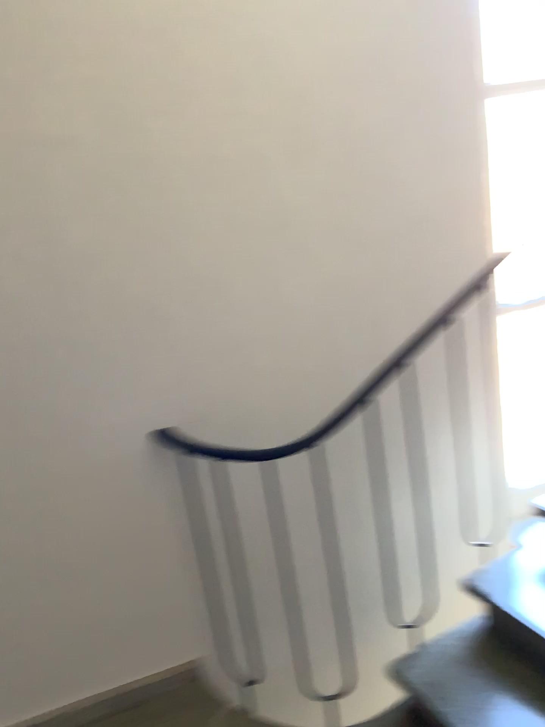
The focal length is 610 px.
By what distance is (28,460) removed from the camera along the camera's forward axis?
1789 mm

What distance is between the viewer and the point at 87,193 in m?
1.69

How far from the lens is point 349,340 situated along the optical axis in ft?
6.76

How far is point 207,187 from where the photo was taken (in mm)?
1796

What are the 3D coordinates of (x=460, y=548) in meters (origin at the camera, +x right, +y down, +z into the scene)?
(0.74, 0.76, 2.39)

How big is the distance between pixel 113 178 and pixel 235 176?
36 cm

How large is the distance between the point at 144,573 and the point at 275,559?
0.46m

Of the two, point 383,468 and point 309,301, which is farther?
point 383,468

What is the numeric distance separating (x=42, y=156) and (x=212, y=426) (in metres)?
0.94

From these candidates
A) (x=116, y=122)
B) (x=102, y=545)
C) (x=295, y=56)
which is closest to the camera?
(x=116, y=122)

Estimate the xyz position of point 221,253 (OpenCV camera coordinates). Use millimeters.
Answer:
(-152, -314, 1852)

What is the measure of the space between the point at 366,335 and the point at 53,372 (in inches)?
40.0

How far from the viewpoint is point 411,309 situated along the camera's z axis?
2.12 metres

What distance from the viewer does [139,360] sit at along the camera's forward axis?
1.84 metres

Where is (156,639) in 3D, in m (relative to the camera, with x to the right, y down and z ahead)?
(-0.39, 0.96, 2.05)

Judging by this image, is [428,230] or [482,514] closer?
[428,230]

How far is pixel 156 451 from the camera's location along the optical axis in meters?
1.91

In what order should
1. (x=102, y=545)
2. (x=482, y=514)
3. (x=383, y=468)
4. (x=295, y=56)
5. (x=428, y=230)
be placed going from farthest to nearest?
1. (x=482, y=514)
2. (x=383, y=468)
3. (x=428, y=230)
4. (x=102, y=545)
5. (x=295, y=56)

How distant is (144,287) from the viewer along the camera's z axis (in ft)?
5.90

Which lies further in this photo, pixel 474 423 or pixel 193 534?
pixel 474 423

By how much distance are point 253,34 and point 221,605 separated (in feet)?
6.00

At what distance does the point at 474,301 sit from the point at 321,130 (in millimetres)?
840

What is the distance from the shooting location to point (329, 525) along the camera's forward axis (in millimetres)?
2209
